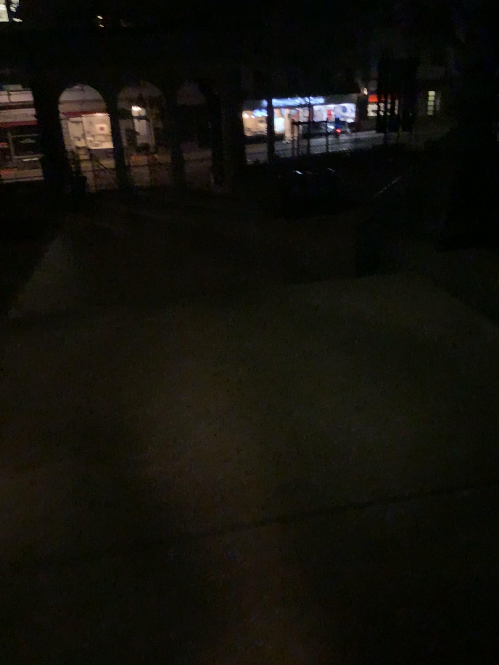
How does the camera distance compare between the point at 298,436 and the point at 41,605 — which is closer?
the point at 41,605

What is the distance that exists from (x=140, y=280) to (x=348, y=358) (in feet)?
7.27

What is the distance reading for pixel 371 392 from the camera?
2824 millimetres

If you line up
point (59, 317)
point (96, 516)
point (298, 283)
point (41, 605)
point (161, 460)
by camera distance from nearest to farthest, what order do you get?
point (41, 605), point (96, 516), point (161, 460), point (59, 317), point (298, 283)

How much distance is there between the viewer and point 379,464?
2293 mm

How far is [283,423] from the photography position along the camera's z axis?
2.62 metres

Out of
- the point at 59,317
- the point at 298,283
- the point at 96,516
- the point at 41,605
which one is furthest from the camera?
the point at 298,283

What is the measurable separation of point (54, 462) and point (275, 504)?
1.00 metres

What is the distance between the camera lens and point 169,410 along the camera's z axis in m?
2.77

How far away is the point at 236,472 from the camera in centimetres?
230

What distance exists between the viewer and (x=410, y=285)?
419cm

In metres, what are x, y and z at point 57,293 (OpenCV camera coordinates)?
(-1.54, -0.26, 4.45)

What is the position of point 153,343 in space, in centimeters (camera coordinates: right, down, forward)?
(-60, 11, 350)

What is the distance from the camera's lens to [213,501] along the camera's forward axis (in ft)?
7.04

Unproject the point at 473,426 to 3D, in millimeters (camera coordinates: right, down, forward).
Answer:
(1013, 455, 2496)

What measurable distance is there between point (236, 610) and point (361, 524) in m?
0.55

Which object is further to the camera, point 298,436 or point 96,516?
point 298,436

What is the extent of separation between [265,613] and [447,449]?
1096 mm

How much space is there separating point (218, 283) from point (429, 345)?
189cm

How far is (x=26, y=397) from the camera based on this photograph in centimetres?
297

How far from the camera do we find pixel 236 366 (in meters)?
3.16

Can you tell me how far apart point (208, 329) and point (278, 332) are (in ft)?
1.53
